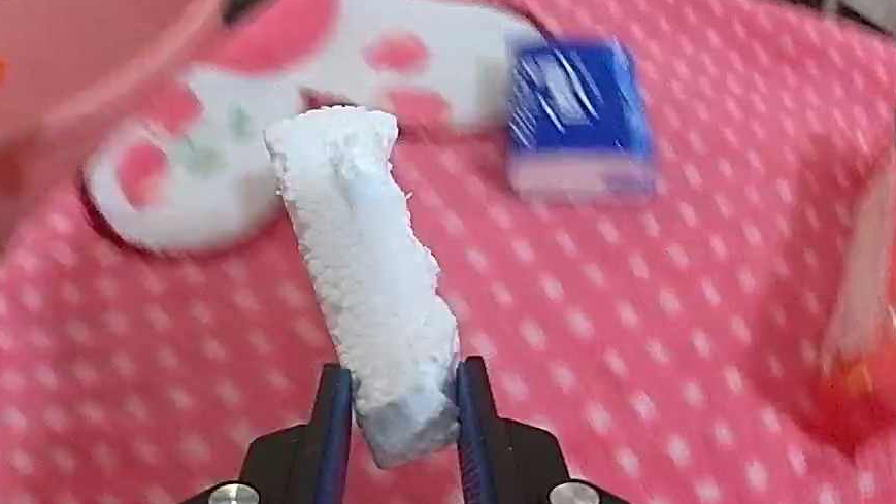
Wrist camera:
(1) Which half of the photo would a careless crop have to discard to lose the red carton at (882, 334), left or right? Answer in JSON.
Solution: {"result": "right"}
(2) Turn this picture through a full turn: is the red carton at (882, 334) then on the right or left of it? Answer in JSON.
Solution: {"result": "right"}
